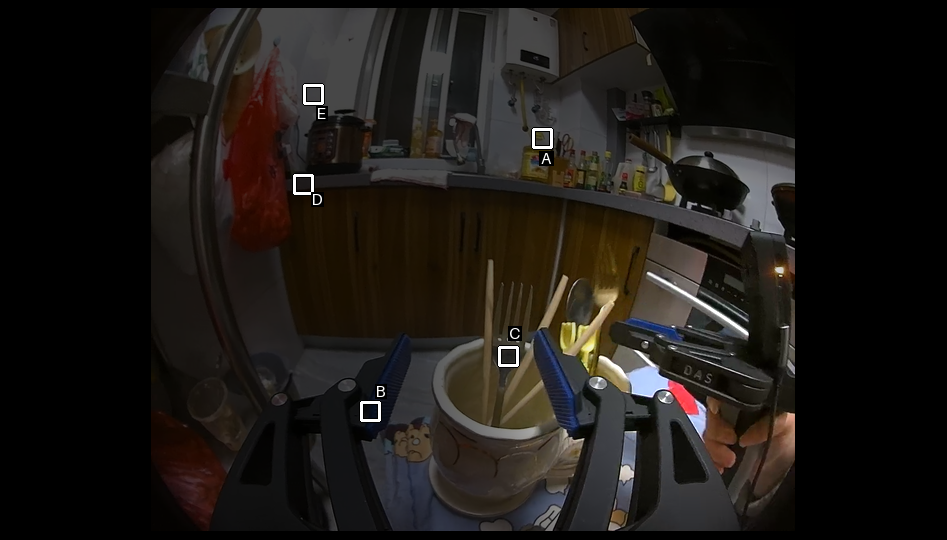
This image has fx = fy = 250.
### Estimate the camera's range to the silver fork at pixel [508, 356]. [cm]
About 16.1 centimeters.

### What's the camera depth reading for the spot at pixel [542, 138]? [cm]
About 123.3 centimeters.

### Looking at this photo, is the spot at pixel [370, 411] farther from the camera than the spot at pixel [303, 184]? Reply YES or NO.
NO.

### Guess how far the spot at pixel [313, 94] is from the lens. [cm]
About 80.1 centimeters.

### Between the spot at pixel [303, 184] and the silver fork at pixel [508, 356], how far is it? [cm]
About 93.3 centimeters.

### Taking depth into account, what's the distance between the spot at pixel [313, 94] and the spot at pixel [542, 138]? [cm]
About 128.1 centimeters.

